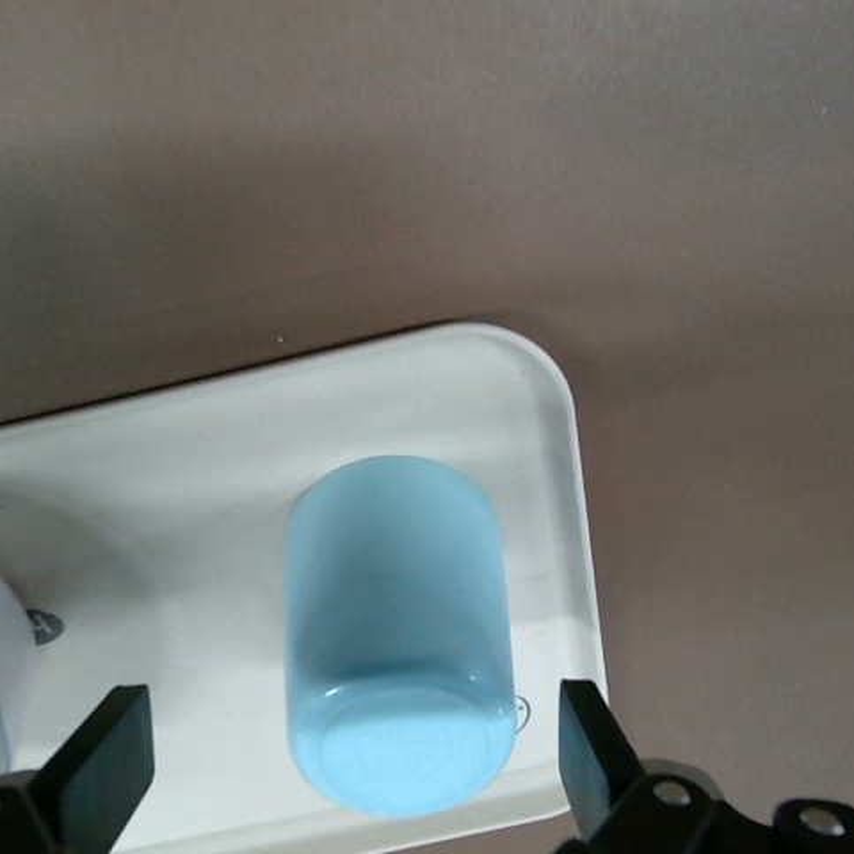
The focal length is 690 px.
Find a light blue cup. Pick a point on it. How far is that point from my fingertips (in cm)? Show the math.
Where the fingertips would meet: at (359, 695), depth ~ 16.4 cm
Light blue cup: at (399, 630), depth ~ 16.5 cm
Forward = object depth - fingertip depth = 16.5 - 16.4 = 0.1 cm
Right of the fingertips ~ 1.0 cm
Down from the fingertips ~ -1.5 cm
Straight-line distance = sqrt(forward**2 + right**2 + down**2) = sqrt(0.1**2 + 1.0**2 + (-1.5)**2) = 1.8 cm
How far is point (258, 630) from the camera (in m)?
0.255
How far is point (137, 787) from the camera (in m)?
0.143
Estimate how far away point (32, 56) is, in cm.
17.6
